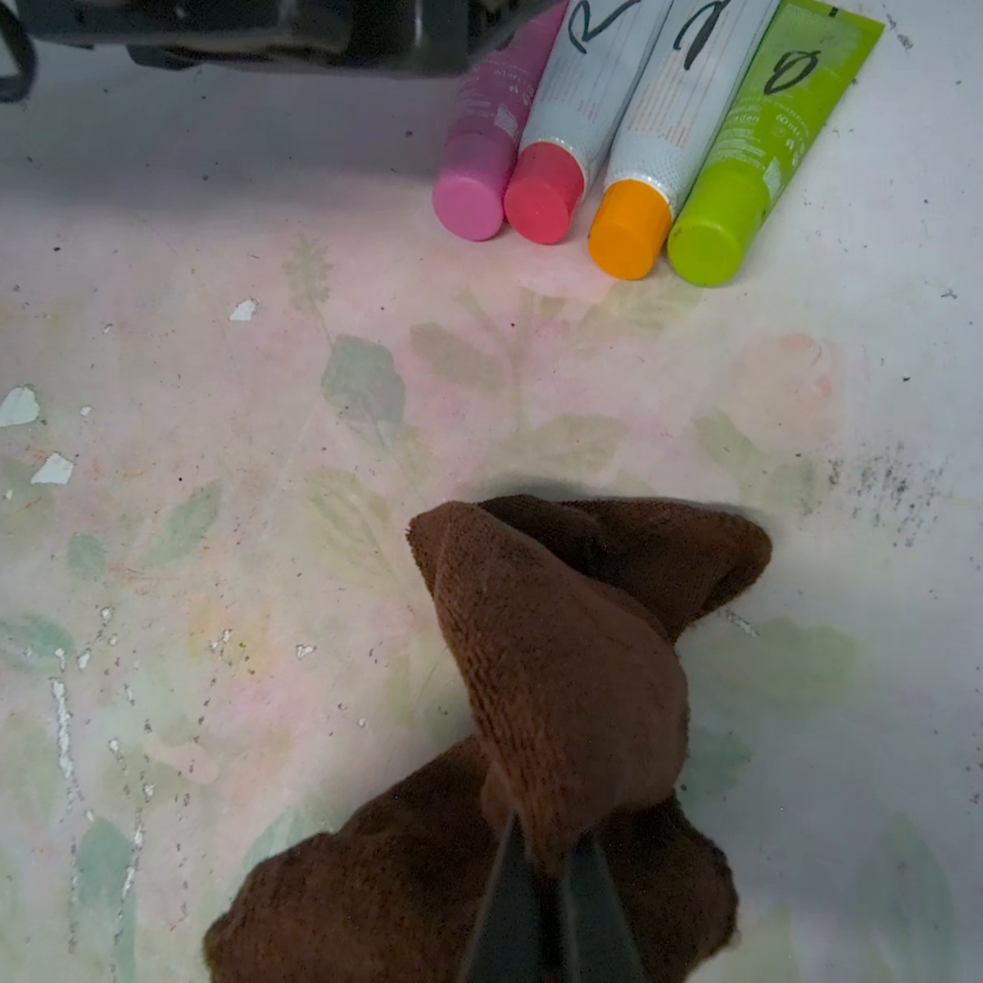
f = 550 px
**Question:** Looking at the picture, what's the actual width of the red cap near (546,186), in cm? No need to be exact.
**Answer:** 3 centimeters

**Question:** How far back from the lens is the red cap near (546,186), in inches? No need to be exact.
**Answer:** 8 inches

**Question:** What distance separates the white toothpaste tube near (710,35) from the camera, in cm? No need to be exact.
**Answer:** 23 centimeters

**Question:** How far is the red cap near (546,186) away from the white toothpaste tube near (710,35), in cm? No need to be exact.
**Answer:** 10 centimeters

